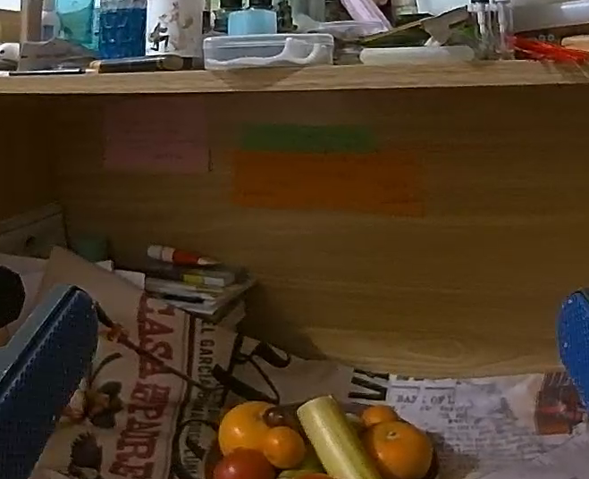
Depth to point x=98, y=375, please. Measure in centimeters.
55.0
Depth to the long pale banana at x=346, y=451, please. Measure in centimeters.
39.5
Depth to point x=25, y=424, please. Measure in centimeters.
8.2
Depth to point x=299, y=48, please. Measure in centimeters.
33.2
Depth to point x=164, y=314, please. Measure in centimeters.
53.1
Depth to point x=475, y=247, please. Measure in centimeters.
54.5
